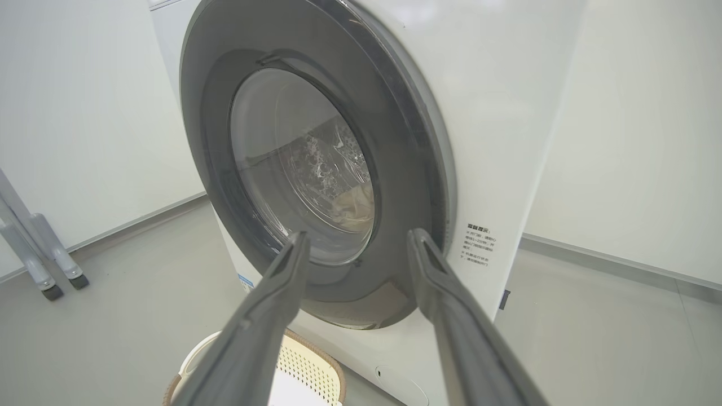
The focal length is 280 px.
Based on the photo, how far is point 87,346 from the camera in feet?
2.276

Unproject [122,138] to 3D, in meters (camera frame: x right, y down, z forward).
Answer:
(-0.894, -0.244, 1.032)

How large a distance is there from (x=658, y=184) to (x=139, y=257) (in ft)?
5.221

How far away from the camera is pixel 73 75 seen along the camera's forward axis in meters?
0.857

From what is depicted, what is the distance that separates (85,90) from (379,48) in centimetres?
117.8

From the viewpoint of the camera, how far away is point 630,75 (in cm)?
58.9

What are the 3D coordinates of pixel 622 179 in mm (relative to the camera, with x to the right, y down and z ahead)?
(664, -60, 683)

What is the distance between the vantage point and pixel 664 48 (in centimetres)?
54.1

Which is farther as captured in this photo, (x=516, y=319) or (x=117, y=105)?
(x=117, y=105)

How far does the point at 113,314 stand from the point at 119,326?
0.212 feet

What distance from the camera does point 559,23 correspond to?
0.173 m

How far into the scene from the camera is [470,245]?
28.3cm

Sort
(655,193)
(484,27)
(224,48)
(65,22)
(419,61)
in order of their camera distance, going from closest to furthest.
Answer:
(484,27) → (419,61) → (224,48) → (655,193) → (65,22)

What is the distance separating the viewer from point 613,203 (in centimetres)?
71.6

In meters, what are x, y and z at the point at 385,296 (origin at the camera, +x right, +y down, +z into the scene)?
(0.033, 0.117, 0.349)

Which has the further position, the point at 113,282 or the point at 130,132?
the point at 130,132

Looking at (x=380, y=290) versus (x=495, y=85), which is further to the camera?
(x=380, y=290)

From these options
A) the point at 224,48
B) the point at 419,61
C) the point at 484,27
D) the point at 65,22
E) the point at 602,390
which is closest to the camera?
the point at 484,27

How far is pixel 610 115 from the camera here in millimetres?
641

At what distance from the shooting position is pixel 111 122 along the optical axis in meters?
0.991

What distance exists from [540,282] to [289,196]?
2.472ft

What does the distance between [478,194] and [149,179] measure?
52.14 inches

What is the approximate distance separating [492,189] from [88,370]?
0.952 m
